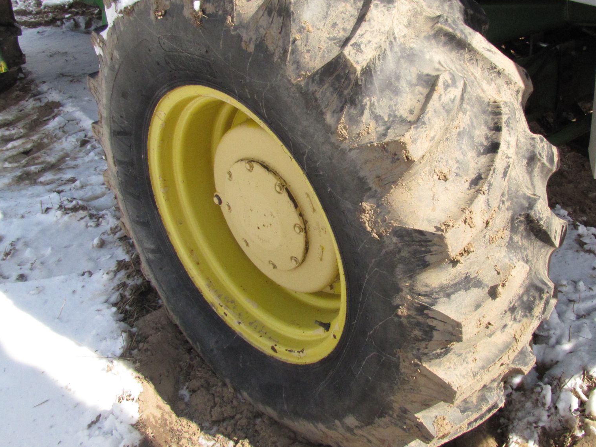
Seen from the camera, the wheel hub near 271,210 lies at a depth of 1.88 m.
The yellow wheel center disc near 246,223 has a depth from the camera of 2.00 m.
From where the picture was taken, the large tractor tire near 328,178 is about 1.48 m away.
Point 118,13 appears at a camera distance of 1.79 m.
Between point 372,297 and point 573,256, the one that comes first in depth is point 372,297.
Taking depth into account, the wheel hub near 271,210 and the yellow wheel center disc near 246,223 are 0.15 m apart.
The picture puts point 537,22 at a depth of 2.24 m.
